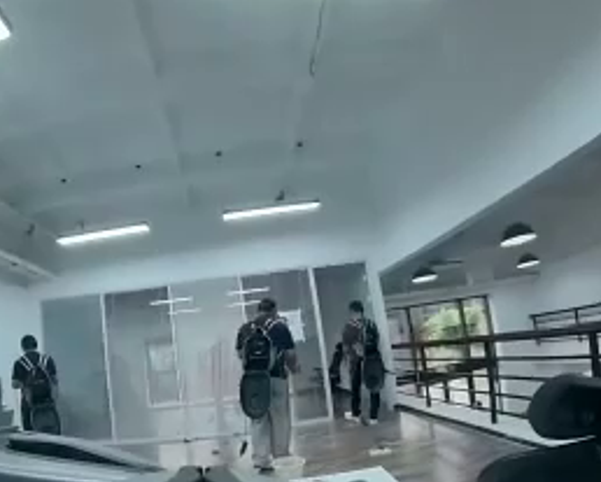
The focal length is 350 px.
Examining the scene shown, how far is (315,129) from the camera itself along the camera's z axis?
4396 mm

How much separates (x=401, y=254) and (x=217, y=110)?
308.2 cm

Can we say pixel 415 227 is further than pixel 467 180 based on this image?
Yes

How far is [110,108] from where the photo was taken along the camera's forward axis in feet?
10.199

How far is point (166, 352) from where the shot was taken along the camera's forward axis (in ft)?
15.121

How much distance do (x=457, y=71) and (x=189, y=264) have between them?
4.117 metres

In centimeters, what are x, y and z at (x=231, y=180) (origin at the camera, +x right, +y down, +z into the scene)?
(-95.9, -88.6, 498.7)

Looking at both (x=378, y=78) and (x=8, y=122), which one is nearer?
(x=8, y=122)

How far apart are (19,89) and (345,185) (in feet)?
15.207

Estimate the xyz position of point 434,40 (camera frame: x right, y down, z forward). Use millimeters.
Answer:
(1310, -1873, 3184)

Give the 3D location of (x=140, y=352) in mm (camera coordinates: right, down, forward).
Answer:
(-2287, 1621, 4533)

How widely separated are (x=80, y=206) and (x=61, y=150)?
4.021 ft

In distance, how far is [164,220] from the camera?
16.760 feet

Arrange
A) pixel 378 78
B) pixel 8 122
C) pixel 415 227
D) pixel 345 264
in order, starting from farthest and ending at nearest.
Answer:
1. pixel 345 264
2. pixel 415 227
3. pixel 378 78
4. pixel 8 122

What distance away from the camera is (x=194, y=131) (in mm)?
3864

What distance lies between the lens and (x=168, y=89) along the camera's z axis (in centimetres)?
315.3

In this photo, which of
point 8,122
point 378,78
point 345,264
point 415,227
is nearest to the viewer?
point 8,122

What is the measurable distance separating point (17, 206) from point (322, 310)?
471.5 cm

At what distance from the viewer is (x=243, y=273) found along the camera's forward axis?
16.870ft

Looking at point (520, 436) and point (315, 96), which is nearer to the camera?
point (520, 436)

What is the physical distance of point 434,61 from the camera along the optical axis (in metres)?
3.518

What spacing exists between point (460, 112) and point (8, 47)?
4042mm

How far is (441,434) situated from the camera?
11.409ft
